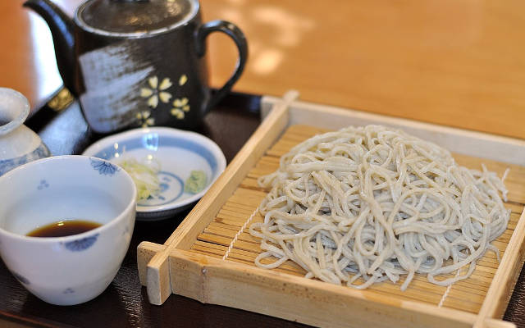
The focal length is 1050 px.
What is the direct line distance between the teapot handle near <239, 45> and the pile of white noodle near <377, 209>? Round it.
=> roughly 19 cm
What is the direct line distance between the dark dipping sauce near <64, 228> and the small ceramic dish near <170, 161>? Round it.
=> roughly 12 cm
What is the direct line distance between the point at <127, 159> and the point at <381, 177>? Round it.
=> roughly 19 cm
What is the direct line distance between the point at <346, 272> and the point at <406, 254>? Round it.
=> roughly 4 cm
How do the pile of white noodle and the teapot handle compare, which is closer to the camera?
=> the pile of white noodle
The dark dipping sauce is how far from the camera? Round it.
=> roughly 64 cm
